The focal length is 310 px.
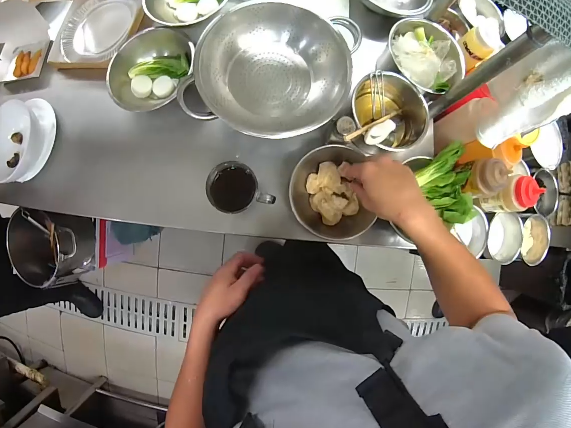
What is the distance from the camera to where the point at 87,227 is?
978mm

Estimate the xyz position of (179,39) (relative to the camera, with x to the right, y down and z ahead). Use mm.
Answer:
(-192, -316, 474)

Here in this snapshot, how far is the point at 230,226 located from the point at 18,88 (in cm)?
66.3

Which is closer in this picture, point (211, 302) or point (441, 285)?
point (441, 285)

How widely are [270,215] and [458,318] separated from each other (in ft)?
1.164

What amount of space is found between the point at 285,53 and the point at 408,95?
0.233 m

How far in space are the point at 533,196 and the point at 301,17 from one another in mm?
507

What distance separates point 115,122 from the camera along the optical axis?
53.3 centimetres

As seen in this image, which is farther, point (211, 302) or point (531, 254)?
point (531, 254)

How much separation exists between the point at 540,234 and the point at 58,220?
154.3 cm

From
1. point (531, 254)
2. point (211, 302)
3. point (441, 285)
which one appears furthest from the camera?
point (531, 254)

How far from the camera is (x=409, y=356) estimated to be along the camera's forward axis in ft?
0.658

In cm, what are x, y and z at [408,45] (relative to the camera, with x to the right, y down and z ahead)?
(22.6, -30.6, 47.5)

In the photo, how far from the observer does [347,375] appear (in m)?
0.213

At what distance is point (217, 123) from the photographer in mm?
555

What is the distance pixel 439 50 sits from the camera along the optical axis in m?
0.471

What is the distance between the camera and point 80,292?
133.1 centimetres

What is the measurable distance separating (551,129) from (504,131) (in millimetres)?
392

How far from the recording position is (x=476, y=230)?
597mm

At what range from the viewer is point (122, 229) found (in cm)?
109.7

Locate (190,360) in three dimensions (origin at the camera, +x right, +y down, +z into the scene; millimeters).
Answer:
(-136, 214, 400)

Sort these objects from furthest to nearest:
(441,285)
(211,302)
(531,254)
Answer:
1. (531,254)
2. (211,302)
3. (441,285)
